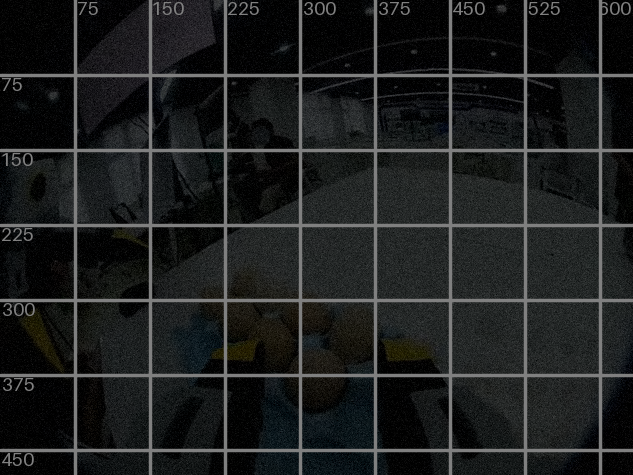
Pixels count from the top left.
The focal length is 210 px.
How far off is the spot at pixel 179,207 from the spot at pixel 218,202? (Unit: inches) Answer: 54.1 inches.
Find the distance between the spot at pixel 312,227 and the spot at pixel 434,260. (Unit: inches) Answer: 10.5 inches.
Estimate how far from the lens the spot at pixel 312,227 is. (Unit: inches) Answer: 17.9 inches.
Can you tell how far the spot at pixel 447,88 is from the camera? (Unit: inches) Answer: 155.4 inches.
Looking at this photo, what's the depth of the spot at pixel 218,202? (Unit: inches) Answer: 64.7 inches.
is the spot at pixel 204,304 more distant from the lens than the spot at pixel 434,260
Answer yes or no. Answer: No.
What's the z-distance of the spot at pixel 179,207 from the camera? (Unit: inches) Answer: 16.4 inches.
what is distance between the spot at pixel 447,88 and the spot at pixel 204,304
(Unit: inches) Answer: 280.5 inches.
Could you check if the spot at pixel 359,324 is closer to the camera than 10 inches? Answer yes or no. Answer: Yes.
